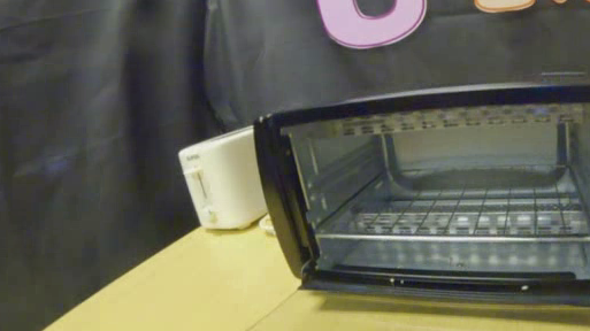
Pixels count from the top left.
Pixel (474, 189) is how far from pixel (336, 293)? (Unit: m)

0.23 metres.

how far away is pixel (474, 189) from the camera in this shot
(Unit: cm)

42 centimetres.

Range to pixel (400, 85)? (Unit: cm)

74 centimetres.

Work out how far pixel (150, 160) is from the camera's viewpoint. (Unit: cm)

89 centimetres.

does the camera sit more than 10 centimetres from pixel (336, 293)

Yes.

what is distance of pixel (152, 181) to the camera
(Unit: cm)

89 centimetres.

